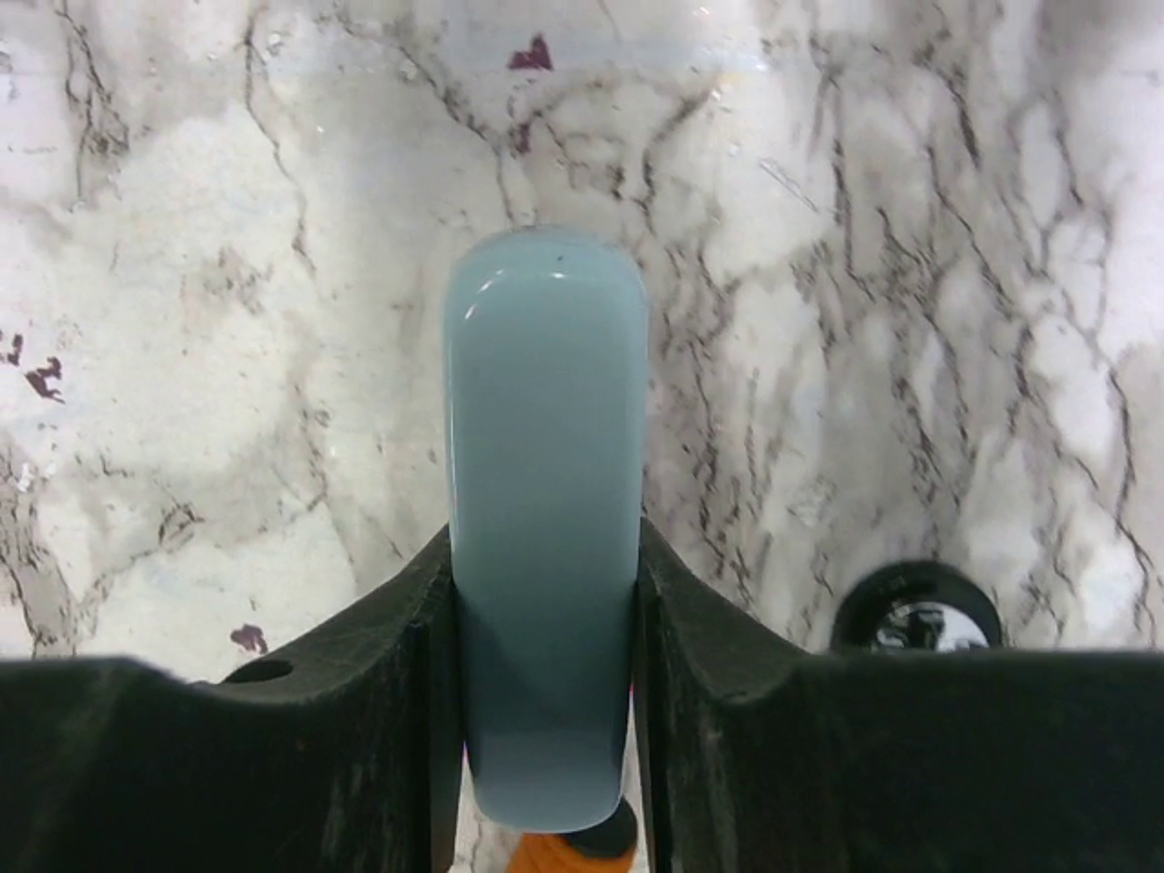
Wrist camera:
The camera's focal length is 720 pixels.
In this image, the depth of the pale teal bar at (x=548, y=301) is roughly 8.9cm.
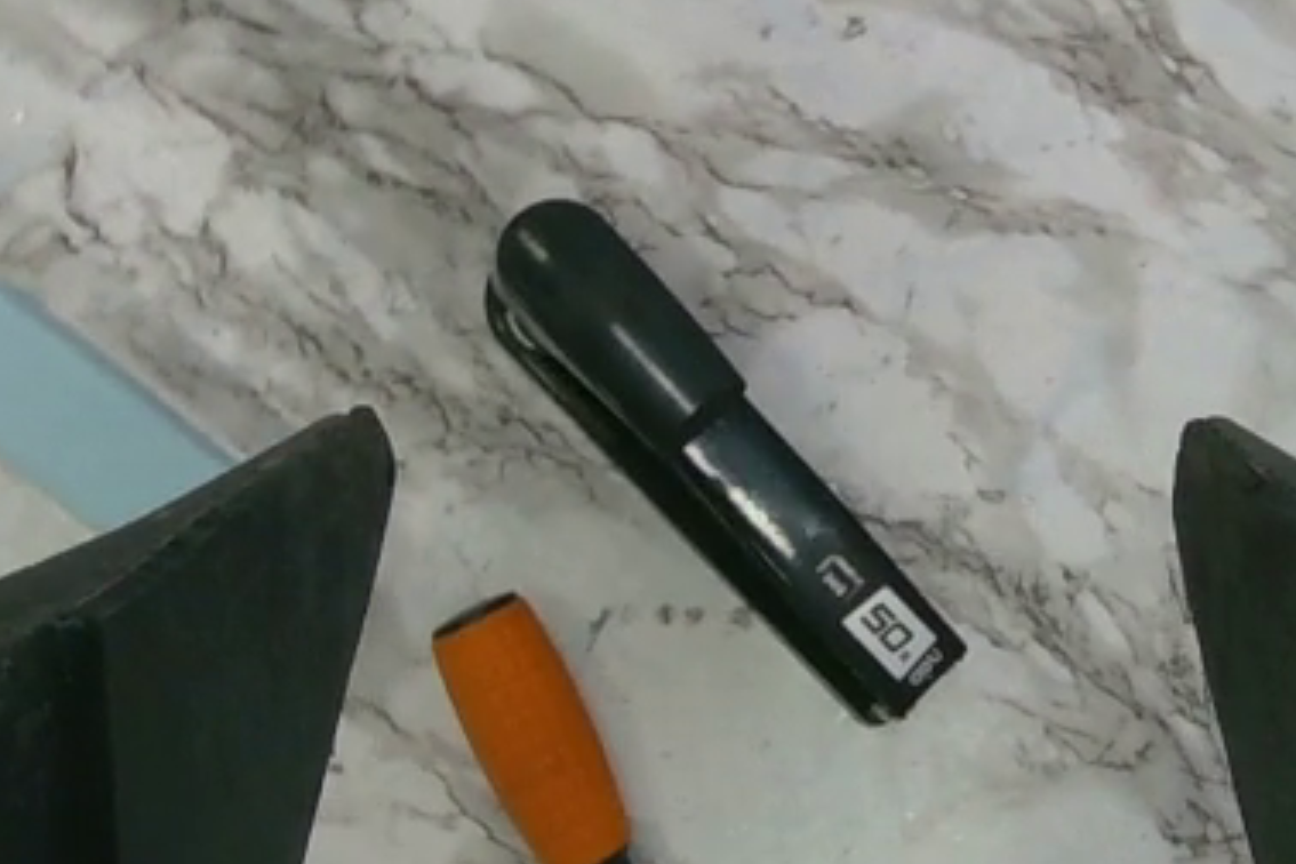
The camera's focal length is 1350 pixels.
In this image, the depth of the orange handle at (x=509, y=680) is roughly 30.4cm.
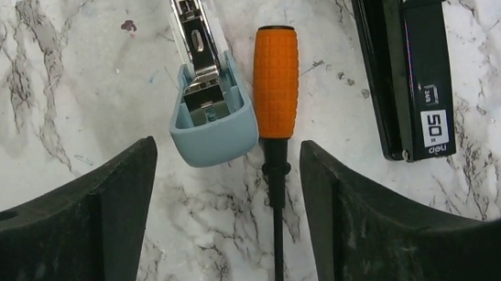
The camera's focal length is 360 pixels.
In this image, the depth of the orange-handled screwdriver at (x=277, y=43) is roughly 19.9cm.
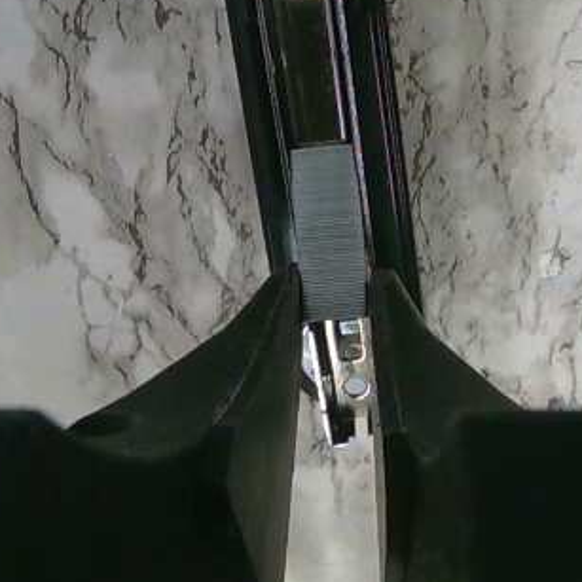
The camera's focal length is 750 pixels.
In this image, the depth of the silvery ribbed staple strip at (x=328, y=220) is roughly 14.3cm.
